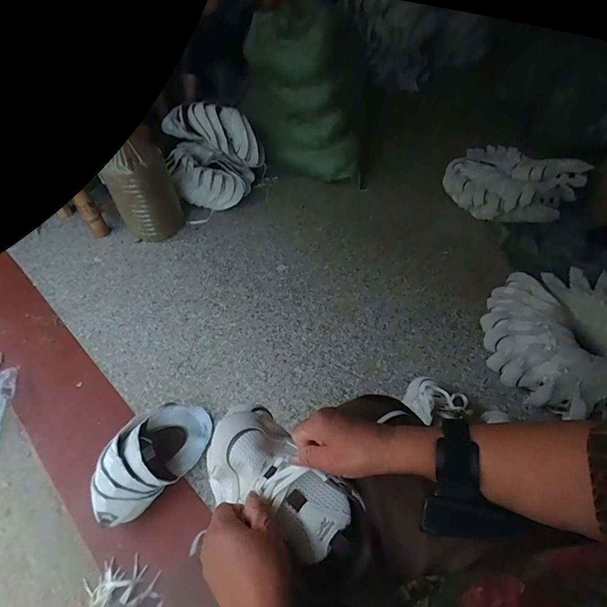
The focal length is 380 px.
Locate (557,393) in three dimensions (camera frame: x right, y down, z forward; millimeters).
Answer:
(557, 197, 821)

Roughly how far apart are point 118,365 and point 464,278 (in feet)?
3.461

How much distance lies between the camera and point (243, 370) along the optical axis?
1009mm

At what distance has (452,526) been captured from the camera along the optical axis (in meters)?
0.336

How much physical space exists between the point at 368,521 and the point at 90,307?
1.138 metres

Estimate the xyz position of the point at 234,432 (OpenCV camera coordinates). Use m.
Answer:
(-0.079, 0.148, 0.429)

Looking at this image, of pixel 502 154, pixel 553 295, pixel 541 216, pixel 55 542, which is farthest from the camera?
pixel 502 154

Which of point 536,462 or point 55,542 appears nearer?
point 536,462

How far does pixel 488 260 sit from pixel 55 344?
4.414 feet

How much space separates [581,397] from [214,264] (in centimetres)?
111.0

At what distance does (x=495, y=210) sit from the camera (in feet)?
4.116

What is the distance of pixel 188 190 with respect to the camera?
1554mm

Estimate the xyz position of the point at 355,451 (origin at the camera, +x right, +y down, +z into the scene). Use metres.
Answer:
(0.050, 0.140, 0.356)

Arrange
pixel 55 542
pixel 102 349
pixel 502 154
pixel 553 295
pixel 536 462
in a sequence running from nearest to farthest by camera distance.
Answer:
pixel 536 462, pixel 55 542, pixel 553 295, pixel 102 349, pixel 502 154

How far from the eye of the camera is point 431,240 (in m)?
1.320

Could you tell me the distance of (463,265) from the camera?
118.4cm

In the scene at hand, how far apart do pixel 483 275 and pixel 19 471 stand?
1336 mm

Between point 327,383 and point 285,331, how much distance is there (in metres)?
0.219

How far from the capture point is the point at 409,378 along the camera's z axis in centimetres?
96.6

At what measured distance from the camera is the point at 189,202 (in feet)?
5.248

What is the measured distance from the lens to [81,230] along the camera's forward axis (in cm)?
156.0

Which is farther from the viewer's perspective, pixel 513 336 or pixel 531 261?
pixel 531 261

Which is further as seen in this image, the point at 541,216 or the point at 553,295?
the point at 541,216
